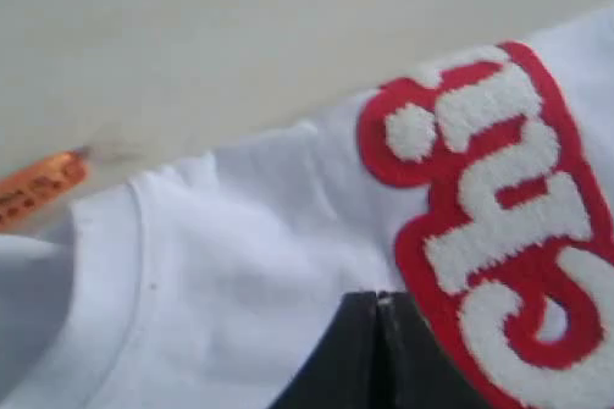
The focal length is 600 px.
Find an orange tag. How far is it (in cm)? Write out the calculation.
Location: (40, 182)
Edge pixels: (24, 168), (43, 205)
Apparent size = √((43 - 24)² + (205 - 168)²) = 42 px
Physical size ≈ 1.4 cm
Distance from the camera = focal length × physical size / apparent size = 600 × 1.4 / 42 = 20.0 cm
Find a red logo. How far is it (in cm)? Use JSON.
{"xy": [513, 237], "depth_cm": 21.6}
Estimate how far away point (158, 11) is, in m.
0.245
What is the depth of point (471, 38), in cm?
28.5
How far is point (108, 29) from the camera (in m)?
0.236
